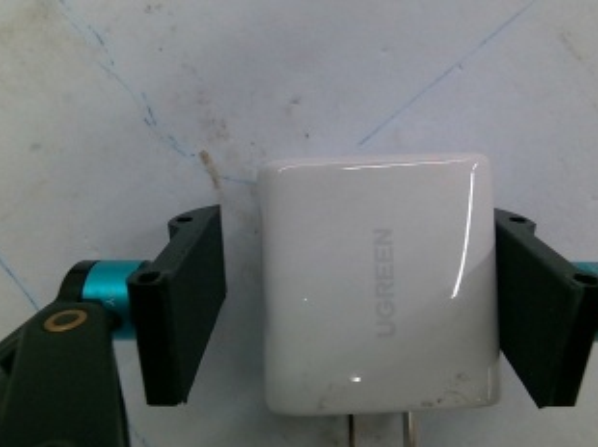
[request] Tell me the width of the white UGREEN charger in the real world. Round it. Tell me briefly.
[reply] 4 centimeters wide.
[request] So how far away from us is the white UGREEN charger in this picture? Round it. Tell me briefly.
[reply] Somewhere near 8 centimeters.
